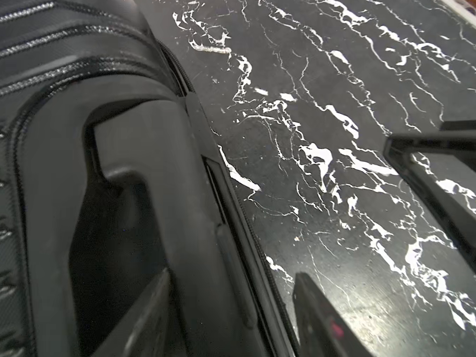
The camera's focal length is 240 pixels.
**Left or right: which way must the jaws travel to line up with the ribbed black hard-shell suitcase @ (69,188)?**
Left.

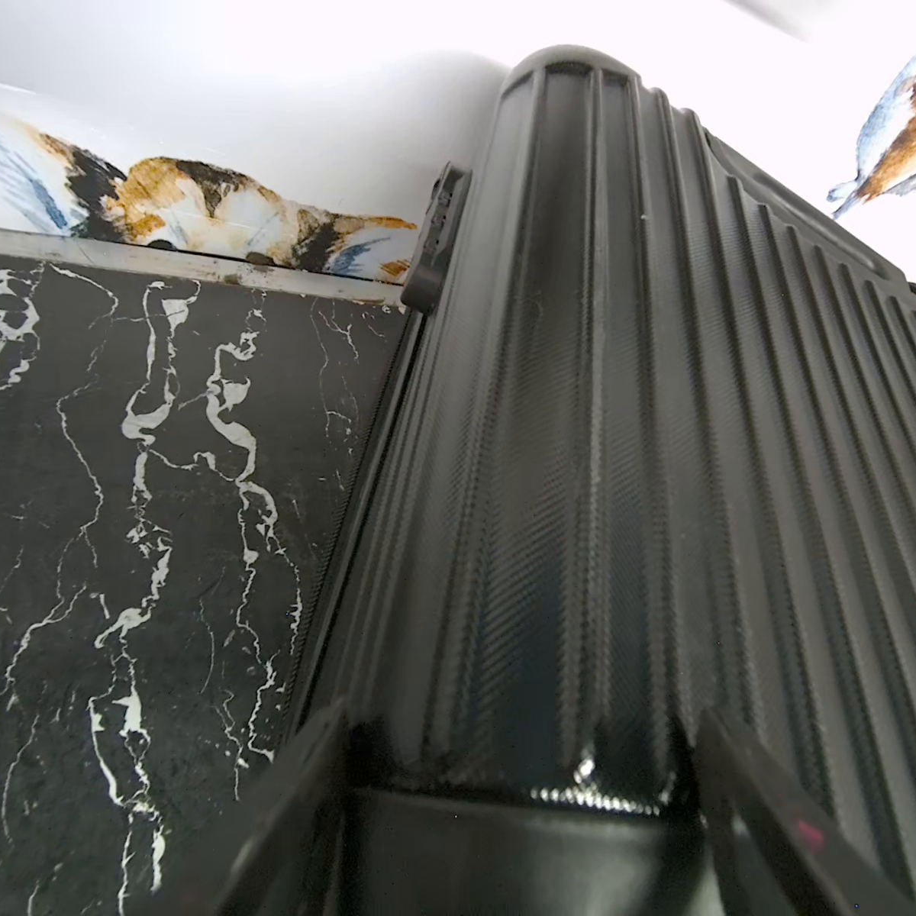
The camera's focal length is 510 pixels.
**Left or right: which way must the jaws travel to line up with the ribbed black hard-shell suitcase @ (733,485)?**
Right.

